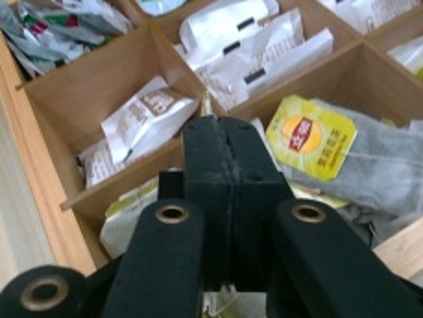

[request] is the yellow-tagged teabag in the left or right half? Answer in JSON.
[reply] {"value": "right"}
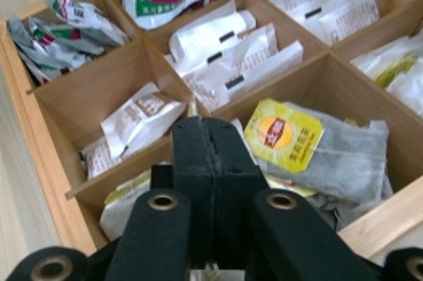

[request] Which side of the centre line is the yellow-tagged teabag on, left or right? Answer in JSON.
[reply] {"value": "right"}
